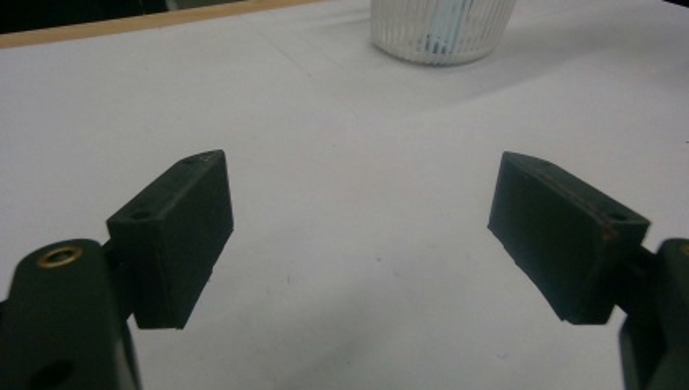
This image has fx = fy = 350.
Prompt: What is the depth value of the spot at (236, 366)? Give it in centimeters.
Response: 12.4 cm

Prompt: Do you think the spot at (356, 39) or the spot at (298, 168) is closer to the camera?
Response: the spot at (298, 168)

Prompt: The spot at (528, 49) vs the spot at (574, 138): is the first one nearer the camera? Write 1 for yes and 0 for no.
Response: 0

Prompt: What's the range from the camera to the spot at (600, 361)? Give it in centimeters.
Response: 13.3 cm

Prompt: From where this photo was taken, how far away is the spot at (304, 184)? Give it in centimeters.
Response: 19.2 cm

